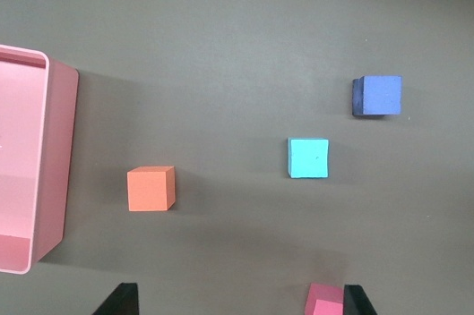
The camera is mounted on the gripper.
How much do I need to move up or down, in my own frame, to center the gripper on the blue block at (306, 152)?
A: up: 4 cm
B: down: 4 cm
A
quick check: the blue block at (306, 152) left or right of the tool tip
A: right
B: left
A
Give the along-axis distance from the fingertip plane to the blue block at (306, 152).
A: 54 cm
B: 38 cm
B
